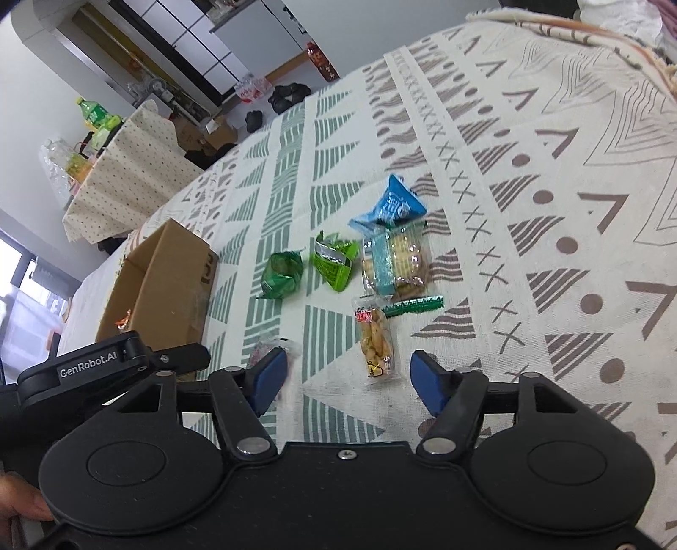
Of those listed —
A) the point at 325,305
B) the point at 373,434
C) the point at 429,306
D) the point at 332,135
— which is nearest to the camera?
the point at 373,434

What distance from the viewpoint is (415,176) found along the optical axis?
295 mm

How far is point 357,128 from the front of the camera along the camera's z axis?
1.280 feet

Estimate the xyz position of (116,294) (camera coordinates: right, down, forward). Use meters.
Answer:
(-0.356, 0.027, 0.390)

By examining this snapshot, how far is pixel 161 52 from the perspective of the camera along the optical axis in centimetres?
217.5

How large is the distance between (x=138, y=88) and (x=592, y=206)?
350.7 cm

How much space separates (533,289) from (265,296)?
0.234m

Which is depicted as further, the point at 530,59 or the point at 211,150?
the point at 211,150

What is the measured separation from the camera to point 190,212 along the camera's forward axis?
615 mm

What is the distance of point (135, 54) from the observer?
204.5 cm

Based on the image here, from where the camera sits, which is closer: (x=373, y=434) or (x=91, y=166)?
(x=373, y=434)

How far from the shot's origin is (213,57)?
2.414 m

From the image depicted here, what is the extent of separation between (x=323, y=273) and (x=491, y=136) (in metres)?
0.208

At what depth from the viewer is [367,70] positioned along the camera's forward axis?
46.6cm

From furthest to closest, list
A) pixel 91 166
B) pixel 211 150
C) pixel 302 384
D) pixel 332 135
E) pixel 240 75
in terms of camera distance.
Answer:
pixel 240 75, pixel 211 150, pixel 91 166, pixel 332 135, pixel 302 384

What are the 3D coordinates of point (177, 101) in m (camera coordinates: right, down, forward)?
(-1.751, -1.811, 2.543)

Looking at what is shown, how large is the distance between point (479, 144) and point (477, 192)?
0.199 ft

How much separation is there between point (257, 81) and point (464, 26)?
230.4 centimetres

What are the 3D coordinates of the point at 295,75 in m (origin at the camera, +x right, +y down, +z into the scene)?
(-0.401, -1.575, 2.074)

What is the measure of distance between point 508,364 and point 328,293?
164 mm

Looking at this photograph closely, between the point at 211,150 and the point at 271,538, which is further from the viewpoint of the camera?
the point at 211,150

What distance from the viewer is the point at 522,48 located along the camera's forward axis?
0.272 meters

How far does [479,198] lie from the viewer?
0.798ft
